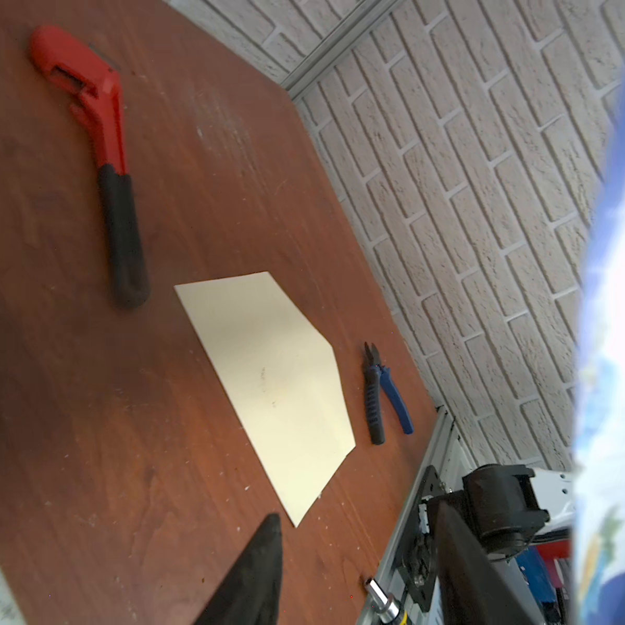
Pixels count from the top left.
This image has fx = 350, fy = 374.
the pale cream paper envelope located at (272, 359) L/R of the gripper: left
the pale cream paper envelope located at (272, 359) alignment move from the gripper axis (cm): left: 8.9; down: 10.5
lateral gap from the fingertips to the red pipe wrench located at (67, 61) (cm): left: 22.4
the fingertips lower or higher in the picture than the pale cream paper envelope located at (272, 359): lower
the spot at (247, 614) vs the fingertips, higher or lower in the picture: lower
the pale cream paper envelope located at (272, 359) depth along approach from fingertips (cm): 25.2
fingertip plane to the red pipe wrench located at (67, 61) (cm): 27.1
